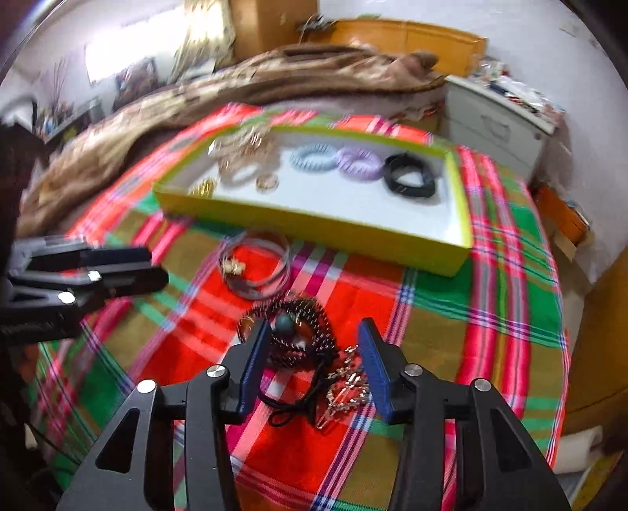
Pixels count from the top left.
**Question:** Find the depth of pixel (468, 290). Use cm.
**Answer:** About 15.0 centimetres.

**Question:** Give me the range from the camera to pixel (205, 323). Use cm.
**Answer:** It's about 14.4 centimetres away.

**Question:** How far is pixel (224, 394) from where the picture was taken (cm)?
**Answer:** Its depth is about 6.8 centimetres.

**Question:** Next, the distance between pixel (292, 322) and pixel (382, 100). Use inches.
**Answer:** approx 26.8 inches

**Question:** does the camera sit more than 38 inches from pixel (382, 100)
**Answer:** no

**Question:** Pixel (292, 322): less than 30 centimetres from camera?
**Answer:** yes

